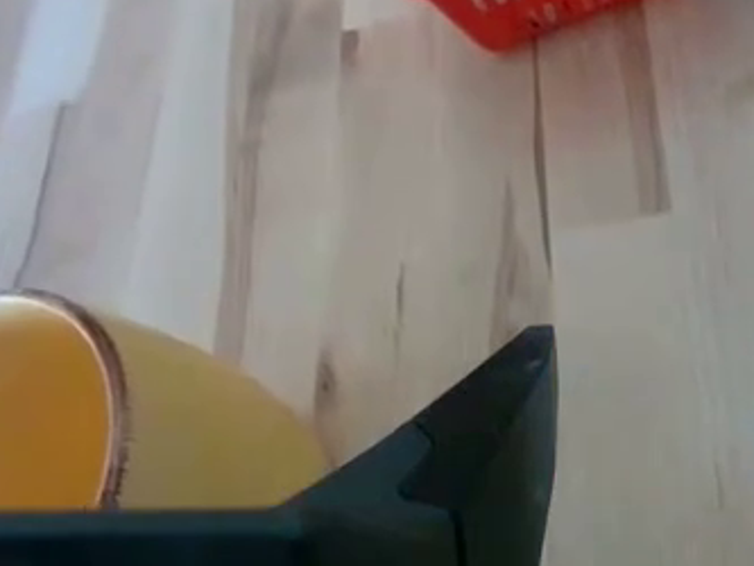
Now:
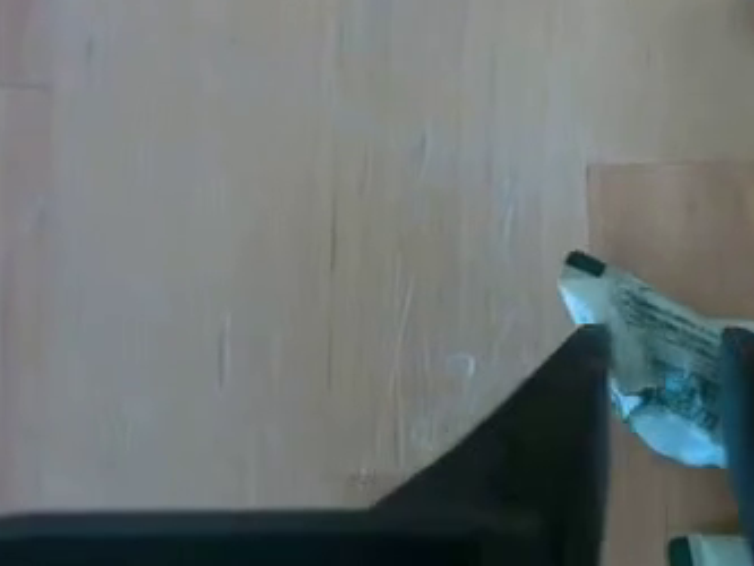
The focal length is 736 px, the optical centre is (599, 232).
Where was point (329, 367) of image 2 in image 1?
[729, 564]
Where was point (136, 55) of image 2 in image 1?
[604, 395]
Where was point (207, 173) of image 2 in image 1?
[648, 456]
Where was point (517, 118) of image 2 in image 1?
out of view
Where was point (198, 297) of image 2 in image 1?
[652, 526]
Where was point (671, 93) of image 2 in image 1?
out of view
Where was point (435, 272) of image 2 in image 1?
out of view
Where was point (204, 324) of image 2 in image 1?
[657, 542]
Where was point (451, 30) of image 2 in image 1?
out of view
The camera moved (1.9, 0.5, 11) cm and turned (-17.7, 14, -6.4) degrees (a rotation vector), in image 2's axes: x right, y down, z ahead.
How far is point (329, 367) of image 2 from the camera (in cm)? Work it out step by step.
In image 1: (729, 564)
Lens distortion: small
Corrected for the turn = (729, 564) rotated by (17.7, -14, 6.4) degrees = (521, 316)
Disparity in x = 521 − 329 = 192 px
Pixels from centre = 521 − 599 = -78 px
Depth = (focal length × move right − pixels from centre × move ahead) / disparity = (736 × 1.9 − (-78) × 11) / 192 = (1398.4 − (-858)) / 192 = 2256.4 / 192 = 11.8 cm
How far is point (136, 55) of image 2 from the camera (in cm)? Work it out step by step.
In image 1: (604, 395)
Lens distortion: small
Corrected for the turn = (604, 395) rotated by (17.7, -14, 6.4) degrees = (416, 155)
Disparity in x = 416 − 136 = 280 px
Pixels from centre = 416 − 599 = -183 px
Depth = (focal length × move right − pixels from centre × move ahead) / disparity = (736 × 1.9 − (-183) × 11) / 280 = (1398.4 − (-2013)) / 280 = 3411.4 / 280 = 12.2 cm
